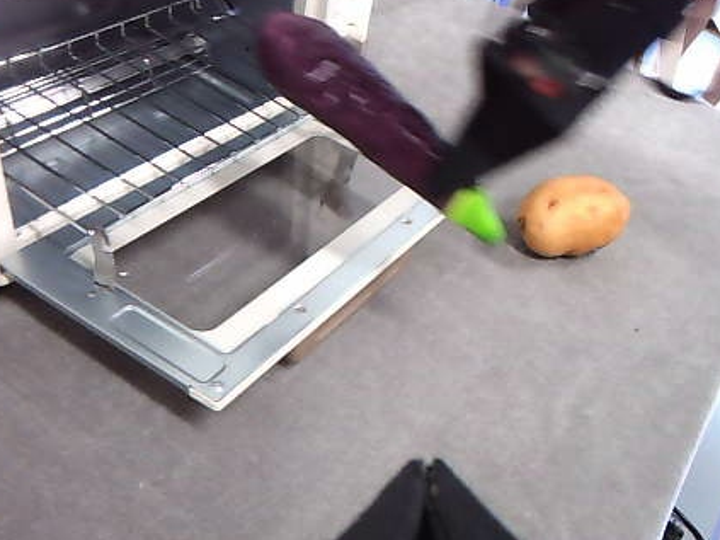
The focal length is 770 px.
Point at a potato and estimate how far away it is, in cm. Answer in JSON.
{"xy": [574, 217], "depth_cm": 58.8}
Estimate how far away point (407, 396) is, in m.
0.49
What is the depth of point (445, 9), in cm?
91.0
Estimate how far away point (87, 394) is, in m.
0.44
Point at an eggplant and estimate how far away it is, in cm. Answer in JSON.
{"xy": [353, 101], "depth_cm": 40.1}
